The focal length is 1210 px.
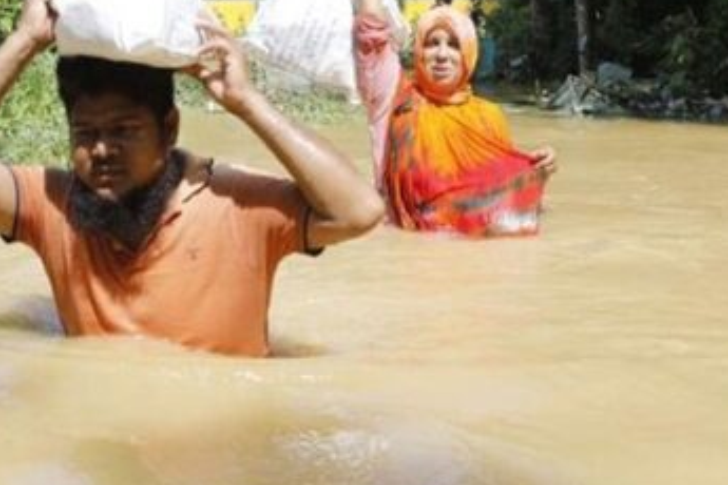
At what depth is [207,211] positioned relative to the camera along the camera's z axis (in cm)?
243

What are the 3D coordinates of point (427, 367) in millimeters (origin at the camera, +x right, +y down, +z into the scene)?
(151, 306, 3057)

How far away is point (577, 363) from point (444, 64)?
218 centimetres

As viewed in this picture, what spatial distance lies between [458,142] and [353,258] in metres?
0.73

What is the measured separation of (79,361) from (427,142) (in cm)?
285

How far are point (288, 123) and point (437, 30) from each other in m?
2.96

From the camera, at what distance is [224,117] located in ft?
39.1

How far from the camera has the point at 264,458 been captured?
7.33 feet

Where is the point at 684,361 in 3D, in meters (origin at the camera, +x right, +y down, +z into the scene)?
(0.81, 0.30, 3.26)

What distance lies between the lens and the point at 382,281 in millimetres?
4460

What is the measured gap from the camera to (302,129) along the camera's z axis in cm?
230

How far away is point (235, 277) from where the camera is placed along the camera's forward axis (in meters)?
2.50

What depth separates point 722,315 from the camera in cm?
391

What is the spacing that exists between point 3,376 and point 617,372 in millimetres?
1484

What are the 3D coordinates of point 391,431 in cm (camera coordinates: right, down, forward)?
(5, 37, 247)

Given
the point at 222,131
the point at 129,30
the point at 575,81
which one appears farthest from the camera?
the point at 575,81

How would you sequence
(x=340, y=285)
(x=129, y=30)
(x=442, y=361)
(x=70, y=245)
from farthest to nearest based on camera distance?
(x=340, y=285)
(x=442, y=361)
(x=70, y=245)
(x=129, y=30)

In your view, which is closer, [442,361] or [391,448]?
[391,448]

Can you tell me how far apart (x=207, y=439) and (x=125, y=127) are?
62 centimetres

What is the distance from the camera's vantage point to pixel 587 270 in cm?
471

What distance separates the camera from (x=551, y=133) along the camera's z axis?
10.9 metres

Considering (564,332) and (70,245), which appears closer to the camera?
(70,245)

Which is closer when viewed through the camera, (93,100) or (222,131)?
(93,100)
